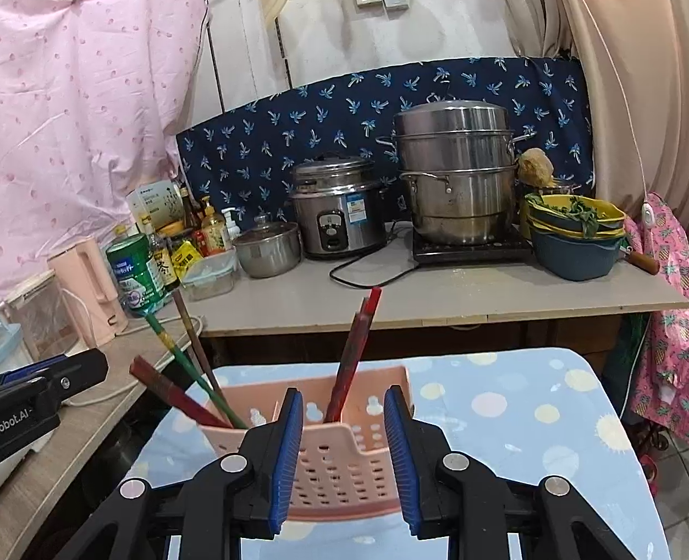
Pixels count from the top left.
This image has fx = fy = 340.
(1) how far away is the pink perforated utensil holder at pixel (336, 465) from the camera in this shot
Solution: 25.6 cm.
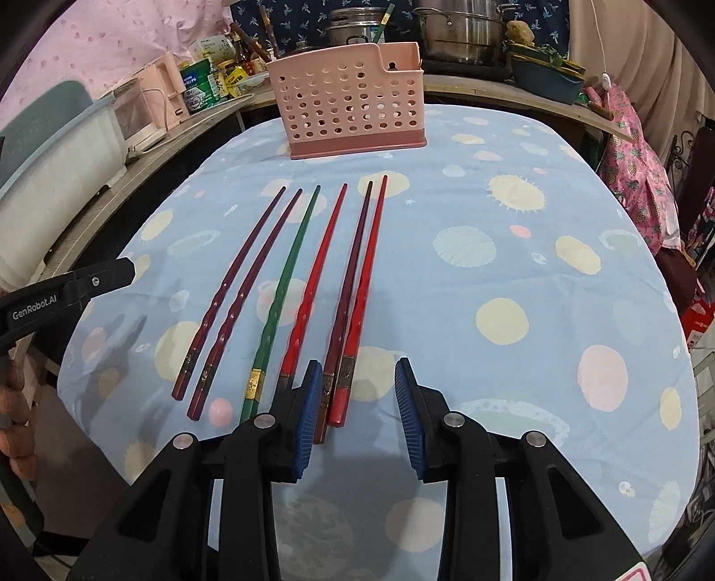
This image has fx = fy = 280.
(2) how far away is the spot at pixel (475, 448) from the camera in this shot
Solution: 6.4 cm.
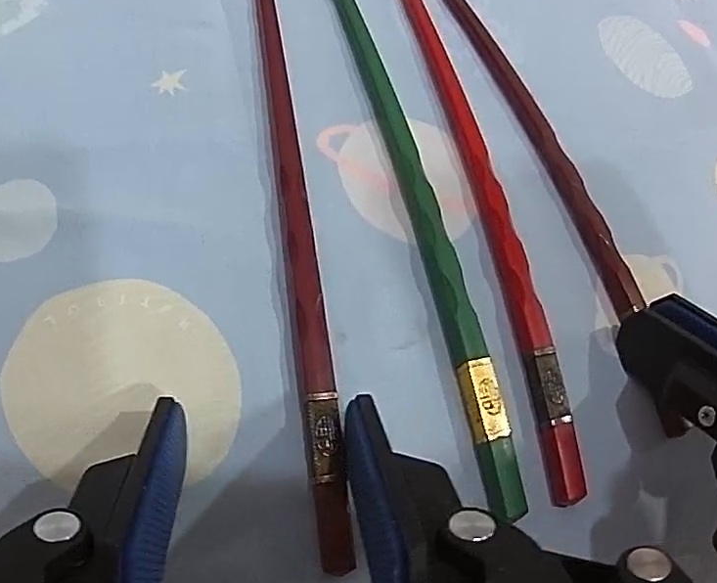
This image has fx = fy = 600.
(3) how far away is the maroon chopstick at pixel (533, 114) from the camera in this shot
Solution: 18.5 cm.
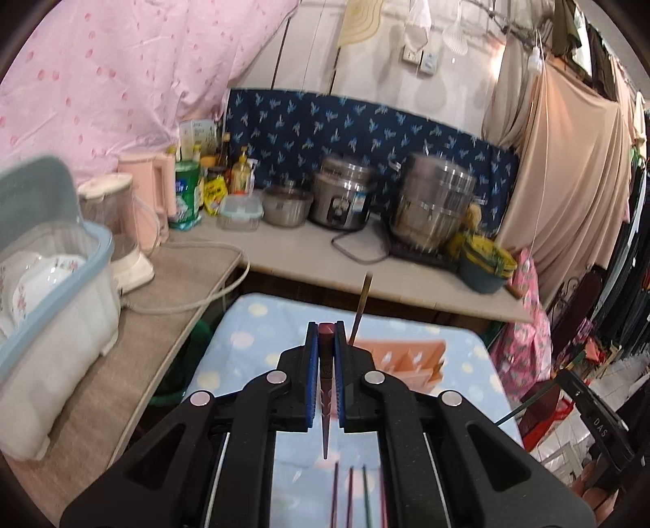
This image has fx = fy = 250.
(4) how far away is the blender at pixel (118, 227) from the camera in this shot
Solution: 47.5 cm.
